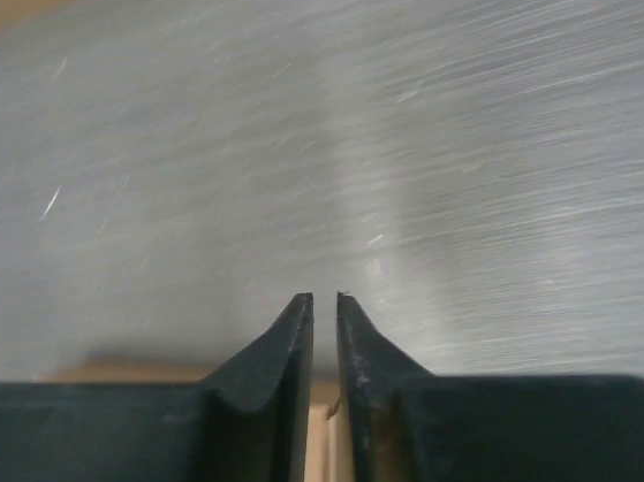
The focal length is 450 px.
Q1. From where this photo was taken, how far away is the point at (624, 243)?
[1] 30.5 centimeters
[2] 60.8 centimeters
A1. [1] 30.5 centimeters

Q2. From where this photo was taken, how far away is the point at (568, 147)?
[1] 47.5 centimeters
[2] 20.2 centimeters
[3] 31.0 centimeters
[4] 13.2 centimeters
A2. [3] 31.0 centimeters

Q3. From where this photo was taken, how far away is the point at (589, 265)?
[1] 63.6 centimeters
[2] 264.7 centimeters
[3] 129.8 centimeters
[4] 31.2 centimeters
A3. [4] 31.2 centimeters

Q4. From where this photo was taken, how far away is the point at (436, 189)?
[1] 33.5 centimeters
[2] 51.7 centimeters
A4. [1] 33.5 centimeters

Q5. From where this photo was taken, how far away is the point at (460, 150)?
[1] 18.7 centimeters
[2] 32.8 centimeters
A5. [2] 32.8 centimeters

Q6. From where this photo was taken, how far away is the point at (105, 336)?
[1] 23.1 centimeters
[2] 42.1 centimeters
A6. [2] 42.1 centimeters

